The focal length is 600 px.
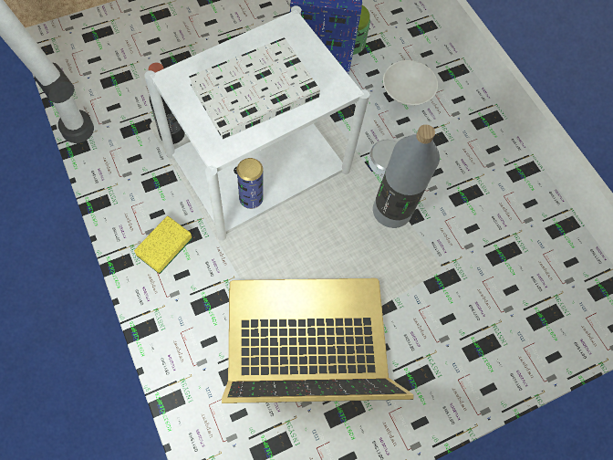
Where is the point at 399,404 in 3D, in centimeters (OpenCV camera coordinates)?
(17.9, 33.9, 117.0)

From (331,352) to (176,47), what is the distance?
2.818 feet

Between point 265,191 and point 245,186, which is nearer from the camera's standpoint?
point 245,186

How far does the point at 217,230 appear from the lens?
1.243 metres

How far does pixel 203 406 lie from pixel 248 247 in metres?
0.341

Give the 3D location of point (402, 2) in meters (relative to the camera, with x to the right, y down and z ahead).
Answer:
(0.256, -0.606, 1.607)

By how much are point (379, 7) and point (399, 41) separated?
12.2cm

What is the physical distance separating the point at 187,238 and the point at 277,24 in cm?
47.5

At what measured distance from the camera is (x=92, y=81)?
144.0 cm

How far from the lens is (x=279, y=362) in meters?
1.176

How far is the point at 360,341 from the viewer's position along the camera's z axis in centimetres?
120.3

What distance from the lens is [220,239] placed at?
4.210ft

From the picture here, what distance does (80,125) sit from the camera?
4.402 ft

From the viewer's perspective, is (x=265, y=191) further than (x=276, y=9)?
No

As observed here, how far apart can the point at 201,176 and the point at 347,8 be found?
1.588ft

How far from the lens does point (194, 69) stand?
1.125 metres

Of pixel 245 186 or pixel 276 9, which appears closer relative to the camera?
pixel 245 186

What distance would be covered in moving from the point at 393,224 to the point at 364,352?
0.290 metres

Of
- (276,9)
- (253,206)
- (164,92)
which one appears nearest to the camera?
(164,92)

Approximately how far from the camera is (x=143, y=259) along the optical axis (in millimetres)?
1236

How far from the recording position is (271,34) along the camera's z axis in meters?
1.172

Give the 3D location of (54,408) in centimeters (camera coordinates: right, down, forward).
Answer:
(-82.1, 58.1, 191.3)

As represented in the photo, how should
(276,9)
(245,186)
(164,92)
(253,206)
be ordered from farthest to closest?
(276,9)
(253,206)
(245,186)
(164,92)
